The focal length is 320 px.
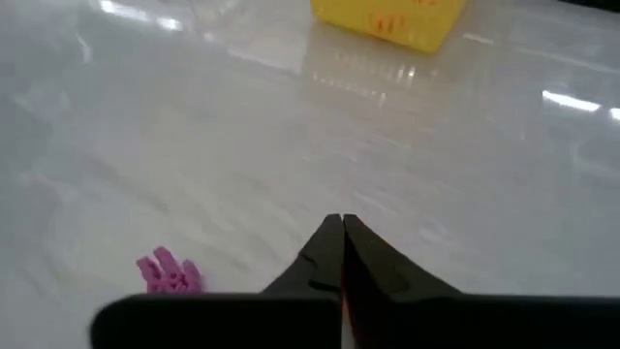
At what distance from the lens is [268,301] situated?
0.115 ft

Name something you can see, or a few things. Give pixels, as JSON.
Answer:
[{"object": "purple trinket", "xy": [170, 273]}]

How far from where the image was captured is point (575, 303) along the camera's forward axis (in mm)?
35

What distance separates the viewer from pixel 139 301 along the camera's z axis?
0.115ft

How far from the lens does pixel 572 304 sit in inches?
1.37

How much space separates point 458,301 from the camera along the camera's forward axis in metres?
0.036
